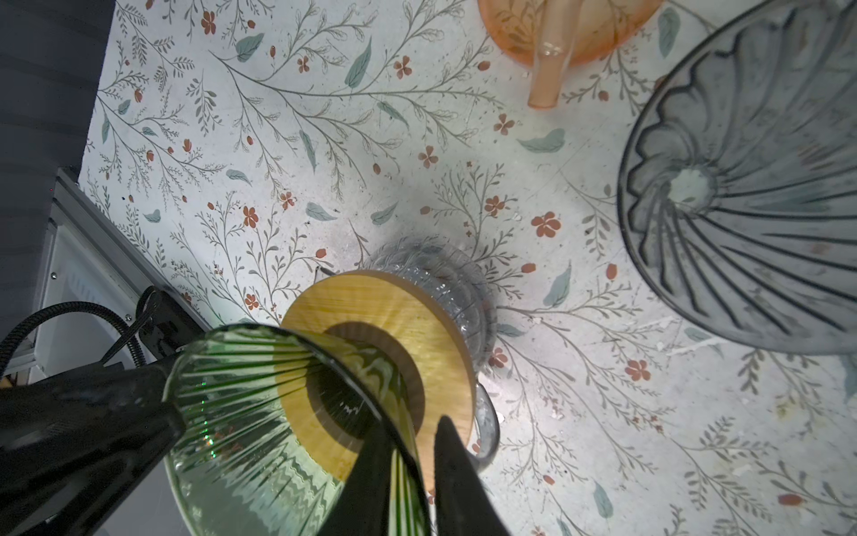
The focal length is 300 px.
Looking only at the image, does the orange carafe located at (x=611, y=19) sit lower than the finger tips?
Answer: No.
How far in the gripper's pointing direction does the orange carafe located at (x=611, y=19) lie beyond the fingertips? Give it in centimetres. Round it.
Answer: About 15 centimetres.
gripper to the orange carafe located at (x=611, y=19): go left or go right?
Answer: Right.
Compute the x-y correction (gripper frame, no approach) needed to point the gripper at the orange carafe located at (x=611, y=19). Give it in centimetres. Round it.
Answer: 12 centimetres to the right, 13 centimetres up.
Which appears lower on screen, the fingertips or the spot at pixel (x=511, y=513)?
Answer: The spot at pixel (x=511, y=513).
